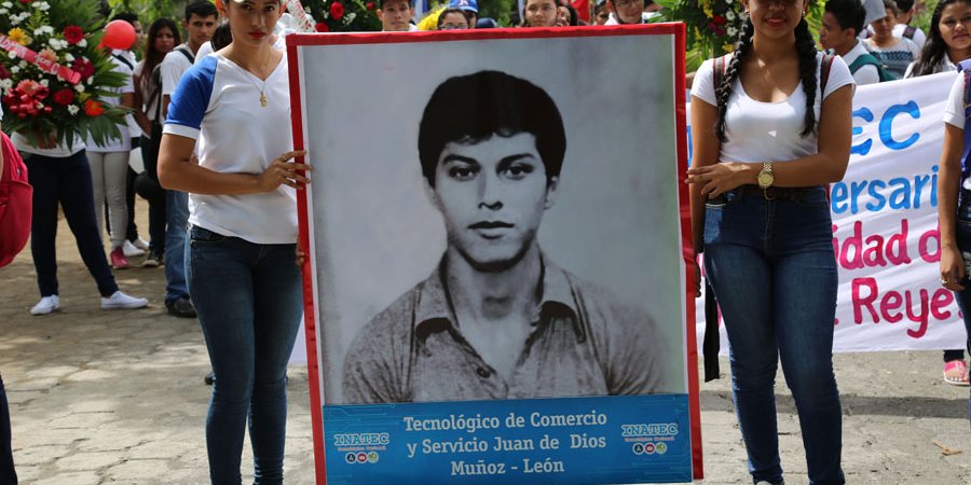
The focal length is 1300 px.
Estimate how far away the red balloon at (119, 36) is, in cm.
1003.9
